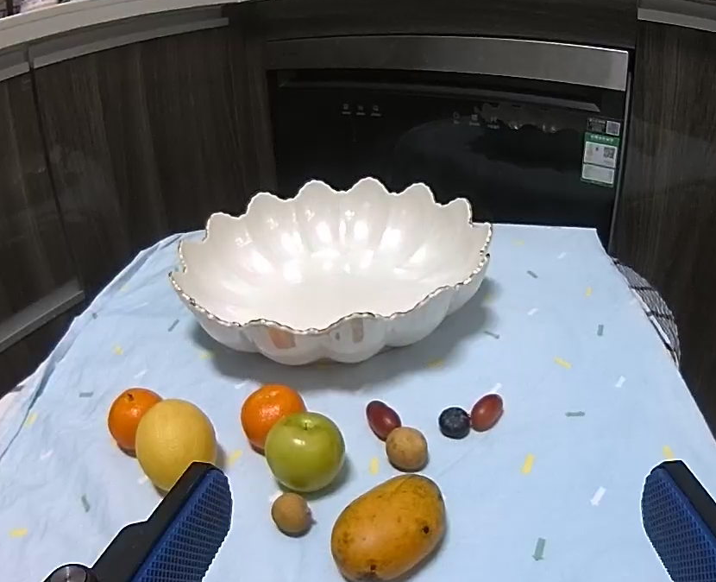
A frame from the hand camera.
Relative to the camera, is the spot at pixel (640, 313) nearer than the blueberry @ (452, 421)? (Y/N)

N

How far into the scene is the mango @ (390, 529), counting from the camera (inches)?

9.5 in

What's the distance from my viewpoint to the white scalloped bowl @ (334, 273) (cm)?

54.5 cm

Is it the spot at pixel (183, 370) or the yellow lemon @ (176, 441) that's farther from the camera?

the spot at pixel (183, 370)

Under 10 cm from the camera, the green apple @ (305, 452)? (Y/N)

N

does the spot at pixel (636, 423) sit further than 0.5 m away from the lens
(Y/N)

N

